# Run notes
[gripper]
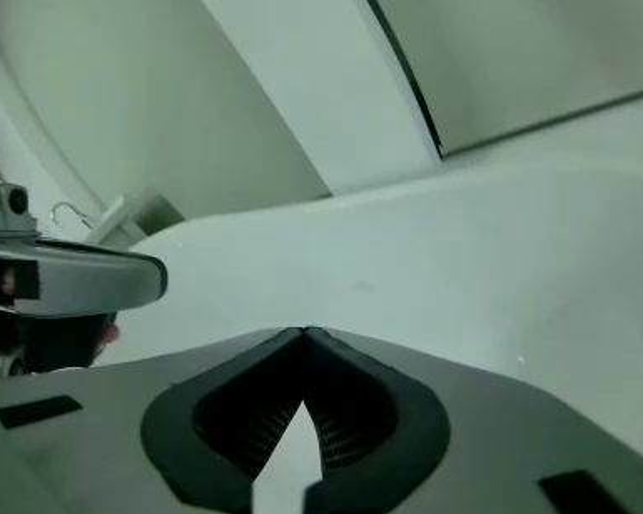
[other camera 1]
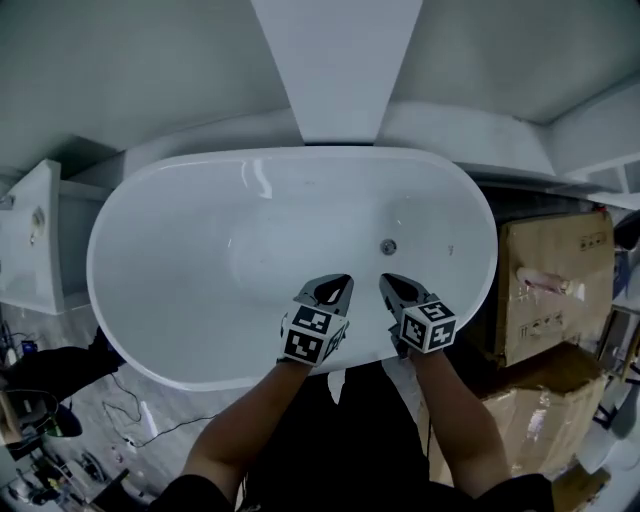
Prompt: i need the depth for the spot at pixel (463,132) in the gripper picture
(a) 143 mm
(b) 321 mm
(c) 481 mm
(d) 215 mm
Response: c

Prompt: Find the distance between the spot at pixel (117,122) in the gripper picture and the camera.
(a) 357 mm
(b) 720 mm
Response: b

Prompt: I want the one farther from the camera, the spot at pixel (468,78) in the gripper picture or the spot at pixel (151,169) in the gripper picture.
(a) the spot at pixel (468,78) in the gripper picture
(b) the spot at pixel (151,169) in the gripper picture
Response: b

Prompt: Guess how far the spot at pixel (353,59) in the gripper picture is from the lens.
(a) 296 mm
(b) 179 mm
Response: a

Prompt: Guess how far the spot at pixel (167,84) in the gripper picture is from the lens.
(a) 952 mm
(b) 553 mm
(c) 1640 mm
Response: b

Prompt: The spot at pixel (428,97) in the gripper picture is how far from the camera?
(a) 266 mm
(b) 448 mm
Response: b

